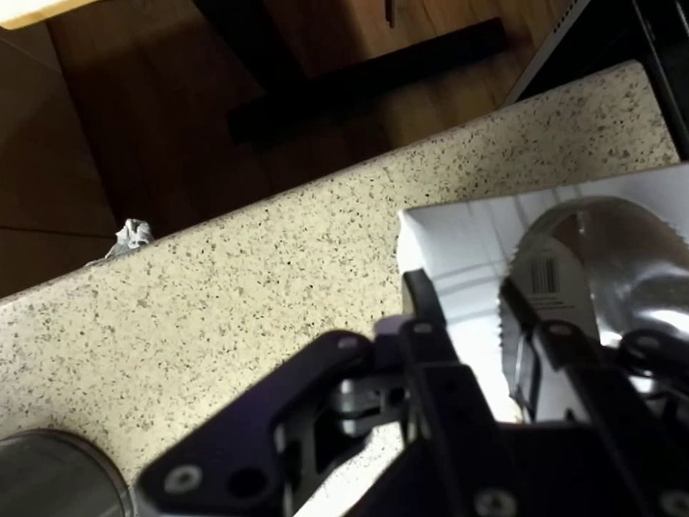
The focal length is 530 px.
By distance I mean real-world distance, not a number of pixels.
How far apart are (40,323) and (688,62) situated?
1.762ft

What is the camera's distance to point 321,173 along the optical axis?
1.266 meters

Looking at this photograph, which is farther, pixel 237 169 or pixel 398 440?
pixel 237 169

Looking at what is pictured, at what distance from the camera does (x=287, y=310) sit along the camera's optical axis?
429mm

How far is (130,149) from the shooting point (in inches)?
50.86

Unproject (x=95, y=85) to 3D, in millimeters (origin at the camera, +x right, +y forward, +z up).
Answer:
(-598, 1300, 416)

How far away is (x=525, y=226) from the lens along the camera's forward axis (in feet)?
0.544

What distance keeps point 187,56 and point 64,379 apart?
1045mm

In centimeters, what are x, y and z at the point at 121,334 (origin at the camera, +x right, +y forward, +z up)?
(-18.3, 44.2, -6.2)

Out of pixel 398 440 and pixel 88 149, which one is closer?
pixel 398 440

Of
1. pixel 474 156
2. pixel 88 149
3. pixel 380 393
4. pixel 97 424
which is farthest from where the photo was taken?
pixel 88 149

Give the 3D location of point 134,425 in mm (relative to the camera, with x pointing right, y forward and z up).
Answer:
(-171, 439, -137)

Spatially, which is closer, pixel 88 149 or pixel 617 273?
pixel 617 273

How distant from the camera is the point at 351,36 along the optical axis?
4.090 feet

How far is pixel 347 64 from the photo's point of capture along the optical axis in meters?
1.246

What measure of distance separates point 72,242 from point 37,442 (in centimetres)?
71.2

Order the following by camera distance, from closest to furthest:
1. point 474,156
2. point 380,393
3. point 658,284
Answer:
1. point 380,393
2. point 658,284
3. point 474,156

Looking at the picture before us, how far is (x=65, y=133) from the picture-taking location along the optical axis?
46.11 inches

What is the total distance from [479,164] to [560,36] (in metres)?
0.224

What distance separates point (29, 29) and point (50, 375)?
1.047 metres

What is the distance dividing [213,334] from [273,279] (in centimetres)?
6.7

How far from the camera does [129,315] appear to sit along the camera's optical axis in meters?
0.442

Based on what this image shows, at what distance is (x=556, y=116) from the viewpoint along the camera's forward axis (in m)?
0.409
